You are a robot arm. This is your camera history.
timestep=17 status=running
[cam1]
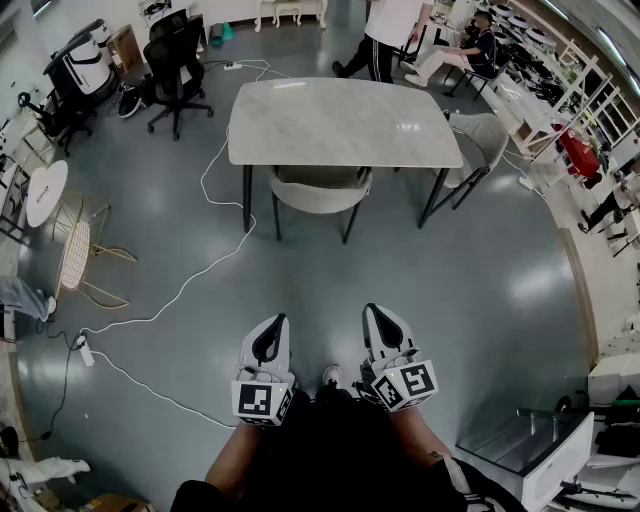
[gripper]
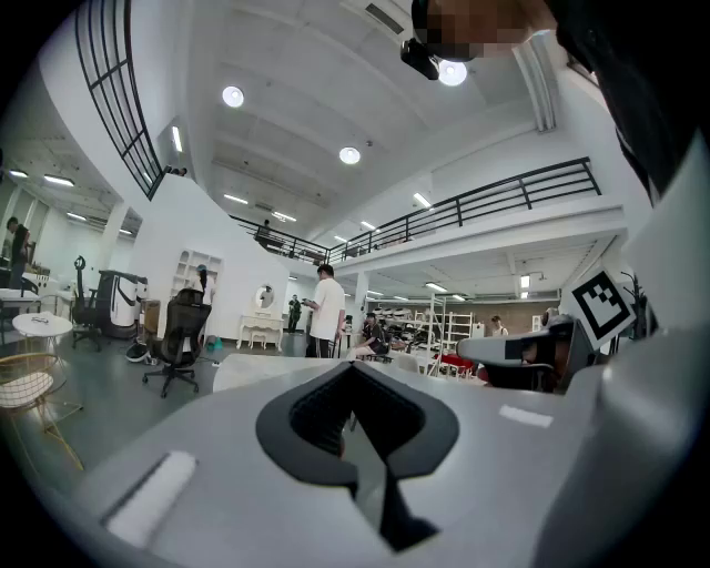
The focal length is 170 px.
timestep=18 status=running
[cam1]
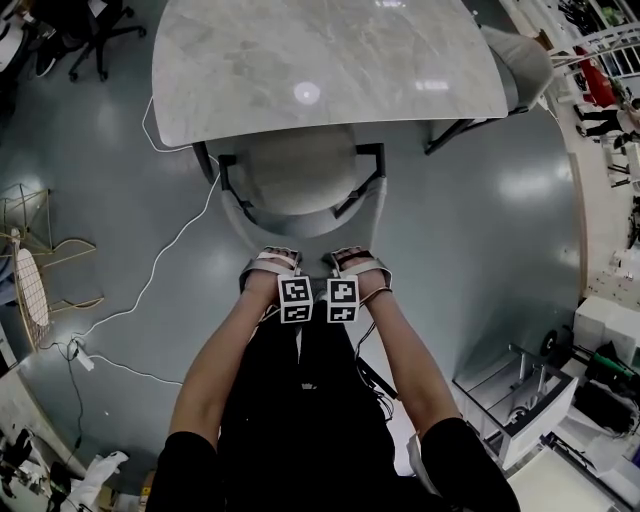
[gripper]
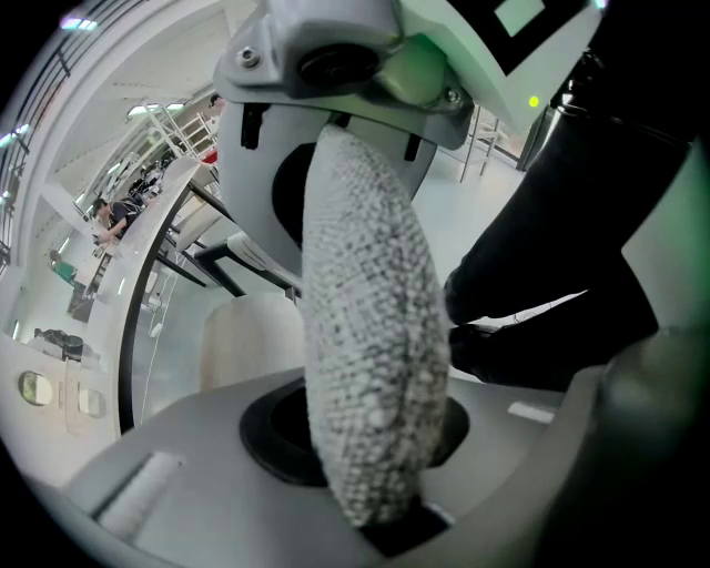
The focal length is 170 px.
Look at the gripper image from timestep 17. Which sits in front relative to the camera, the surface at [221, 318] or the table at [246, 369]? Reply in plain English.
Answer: The table at [246, 369] is the nearer one.
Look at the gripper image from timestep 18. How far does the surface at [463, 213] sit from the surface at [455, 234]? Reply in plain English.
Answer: Around 0.23 m, point to point.
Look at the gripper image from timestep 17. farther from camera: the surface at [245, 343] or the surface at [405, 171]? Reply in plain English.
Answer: Farther: the surface at [405, 171]
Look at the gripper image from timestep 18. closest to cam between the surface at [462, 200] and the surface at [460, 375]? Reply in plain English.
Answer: The surface at [460, 375] sits closer.
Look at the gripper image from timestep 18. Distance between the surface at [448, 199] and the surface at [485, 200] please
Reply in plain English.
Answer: I'd say 0.34 m.
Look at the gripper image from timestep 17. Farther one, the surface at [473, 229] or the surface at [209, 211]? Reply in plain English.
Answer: The surface at [209, 211] is the farther one.
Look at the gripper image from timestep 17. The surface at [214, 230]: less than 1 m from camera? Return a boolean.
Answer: false
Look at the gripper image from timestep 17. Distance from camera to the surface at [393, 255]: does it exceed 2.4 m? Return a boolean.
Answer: true
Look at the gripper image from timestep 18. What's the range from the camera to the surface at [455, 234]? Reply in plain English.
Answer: Depth: 0.96 m.
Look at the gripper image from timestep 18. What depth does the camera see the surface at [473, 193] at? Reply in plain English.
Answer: Approximately 1.09 m.
